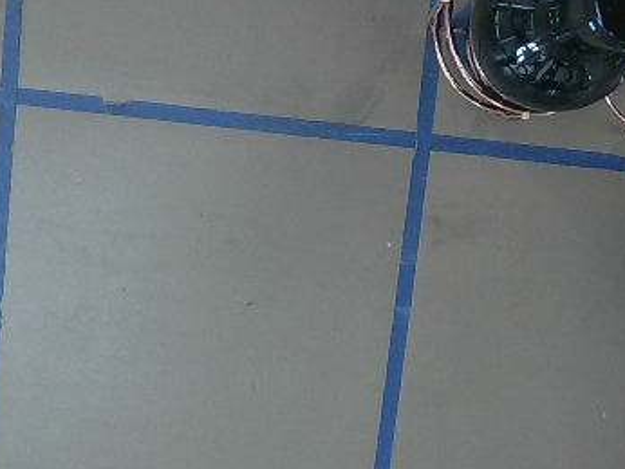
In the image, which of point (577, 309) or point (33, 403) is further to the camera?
point (33, 403)

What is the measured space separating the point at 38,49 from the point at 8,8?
1.14 inches

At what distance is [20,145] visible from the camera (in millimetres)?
510

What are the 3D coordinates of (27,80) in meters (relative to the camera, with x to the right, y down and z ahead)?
(-0.165, -0.090, 0.504)

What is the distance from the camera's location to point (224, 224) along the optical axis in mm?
508

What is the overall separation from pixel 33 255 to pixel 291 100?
18.1cm

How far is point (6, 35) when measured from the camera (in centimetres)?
50.1

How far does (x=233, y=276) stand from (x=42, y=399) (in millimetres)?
140

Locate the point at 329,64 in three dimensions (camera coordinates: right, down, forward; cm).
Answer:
(1.0, -10.0, 48.9)

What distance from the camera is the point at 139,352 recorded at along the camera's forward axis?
0.524 meters

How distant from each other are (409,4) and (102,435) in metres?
0.322

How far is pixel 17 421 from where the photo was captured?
1.759 feet

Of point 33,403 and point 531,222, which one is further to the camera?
point 33,403

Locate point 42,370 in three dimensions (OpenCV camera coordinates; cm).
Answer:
(-16.3, 8.3, 53.0)

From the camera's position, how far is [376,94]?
490mm

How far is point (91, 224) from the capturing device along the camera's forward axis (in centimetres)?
51.4

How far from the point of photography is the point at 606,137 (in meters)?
0.483

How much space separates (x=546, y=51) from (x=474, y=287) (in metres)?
0.221

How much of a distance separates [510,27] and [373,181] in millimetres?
192

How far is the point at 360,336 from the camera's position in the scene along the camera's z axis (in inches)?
20.17
